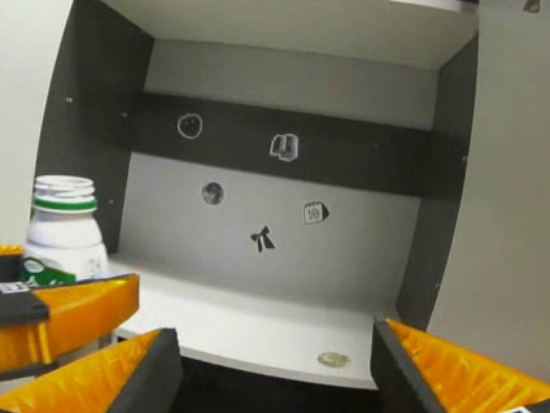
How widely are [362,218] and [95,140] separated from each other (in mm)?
413

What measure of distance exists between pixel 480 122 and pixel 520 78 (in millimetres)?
80

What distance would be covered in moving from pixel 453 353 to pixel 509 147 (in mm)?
219

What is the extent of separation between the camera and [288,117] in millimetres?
612

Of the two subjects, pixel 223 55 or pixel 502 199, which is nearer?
pixel 502 199

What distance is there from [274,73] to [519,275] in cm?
50.1

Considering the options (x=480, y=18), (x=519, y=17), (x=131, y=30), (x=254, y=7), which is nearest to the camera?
(x=519, y=17)

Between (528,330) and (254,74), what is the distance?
1.806 ft

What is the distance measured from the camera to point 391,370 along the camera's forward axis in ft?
0.413

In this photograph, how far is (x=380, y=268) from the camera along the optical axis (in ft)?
2.029

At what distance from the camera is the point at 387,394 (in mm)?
126

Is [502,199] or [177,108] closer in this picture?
[502,199]

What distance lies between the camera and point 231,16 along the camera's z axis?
48.7 cm

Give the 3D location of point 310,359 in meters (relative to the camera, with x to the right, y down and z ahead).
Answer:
(0.039, 0.194, 0.433)

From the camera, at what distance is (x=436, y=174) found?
1.723ft

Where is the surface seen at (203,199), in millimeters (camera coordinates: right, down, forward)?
(-113, -11, 644)

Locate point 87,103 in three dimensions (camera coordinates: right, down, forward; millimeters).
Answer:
(-255, -151, 504)

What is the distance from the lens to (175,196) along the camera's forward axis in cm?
65.0

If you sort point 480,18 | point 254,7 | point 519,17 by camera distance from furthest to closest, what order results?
1. point 254,7
2. point 480,18
3. point 519,17

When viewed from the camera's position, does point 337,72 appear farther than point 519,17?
Yes

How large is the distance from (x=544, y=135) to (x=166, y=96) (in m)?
0.565

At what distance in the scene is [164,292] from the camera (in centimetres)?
54.2

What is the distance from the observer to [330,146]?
0.608 metres
